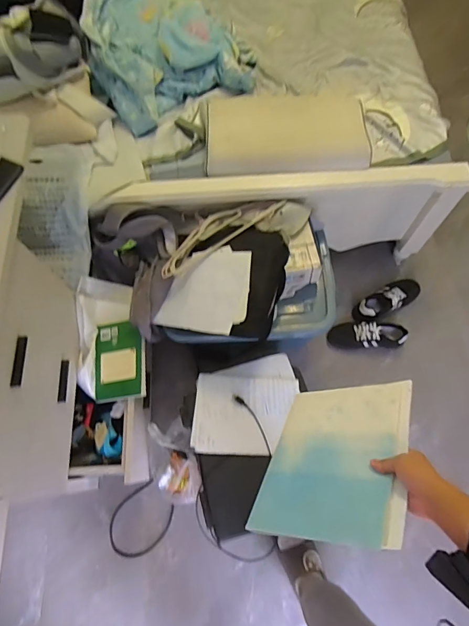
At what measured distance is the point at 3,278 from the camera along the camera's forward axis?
803 mm

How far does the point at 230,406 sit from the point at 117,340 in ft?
1.35

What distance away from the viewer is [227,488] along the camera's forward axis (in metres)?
1.06

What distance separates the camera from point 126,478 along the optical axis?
3.566 feet

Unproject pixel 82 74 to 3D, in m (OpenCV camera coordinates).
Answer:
(-0.502, -0.789, 1.267)

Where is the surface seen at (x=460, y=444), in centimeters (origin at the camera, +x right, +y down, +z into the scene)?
(76.6, 44.4, 130.0)

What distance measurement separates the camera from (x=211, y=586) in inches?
48.10

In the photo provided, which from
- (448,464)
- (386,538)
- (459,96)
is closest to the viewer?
(386,538)

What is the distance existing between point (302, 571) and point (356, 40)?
1784 mm

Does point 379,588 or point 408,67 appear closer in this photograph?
point 379,588

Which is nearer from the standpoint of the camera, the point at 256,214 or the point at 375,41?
the point at 256,214

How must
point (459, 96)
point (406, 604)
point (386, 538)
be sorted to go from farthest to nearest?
point (459, 96)
point (406, 604)
point (386, 538)

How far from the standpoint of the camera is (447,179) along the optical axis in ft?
3.78

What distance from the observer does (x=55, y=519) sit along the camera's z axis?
1276mm

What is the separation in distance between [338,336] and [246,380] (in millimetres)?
477

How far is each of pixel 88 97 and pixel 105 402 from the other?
975mm

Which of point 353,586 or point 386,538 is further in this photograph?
point 353,586

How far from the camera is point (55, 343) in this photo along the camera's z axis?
41.24 inches

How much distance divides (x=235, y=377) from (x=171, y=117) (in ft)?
2.85

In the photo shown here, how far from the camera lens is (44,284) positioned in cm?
101.0

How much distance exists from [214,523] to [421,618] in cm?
69.2

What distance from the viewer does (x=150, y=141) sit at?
125.9cm

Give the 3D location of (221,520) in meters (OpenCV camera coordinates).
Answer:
(-0.035, 0.561, 1.039)
